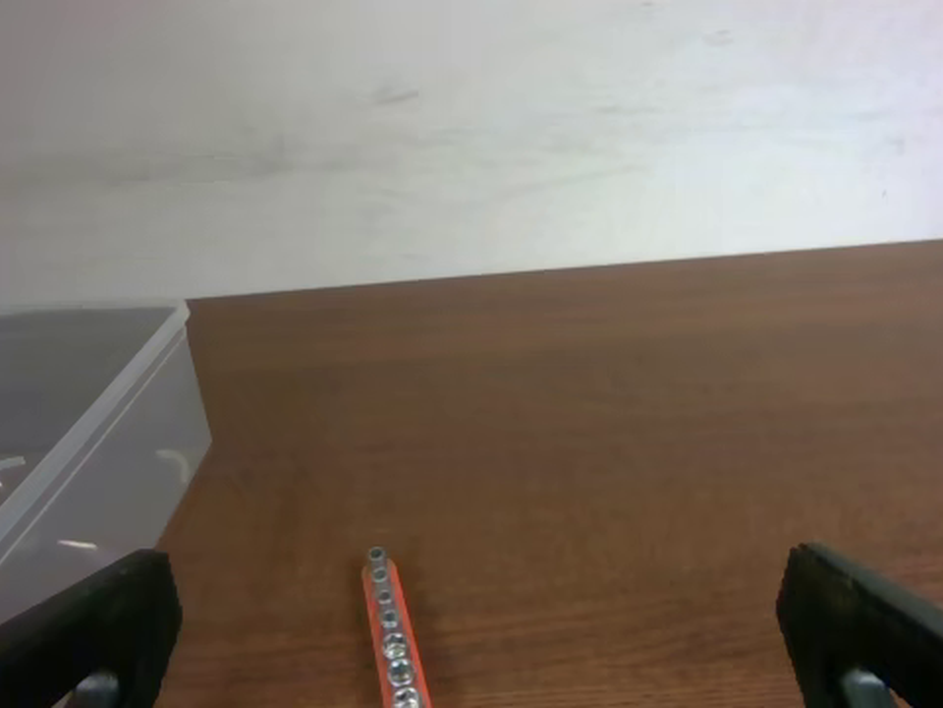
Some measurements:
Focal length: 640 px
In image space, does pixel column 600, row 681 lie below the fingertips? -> yep
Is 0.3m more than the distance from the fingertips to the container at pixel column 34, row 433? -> nope
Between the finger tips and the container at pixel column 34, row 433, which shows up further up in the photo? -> the container at pixel column 34, row 433
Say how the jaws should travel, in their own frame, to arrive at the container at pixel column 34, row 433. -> left: 0.296m, down: 0.157m, forward: 0.280m
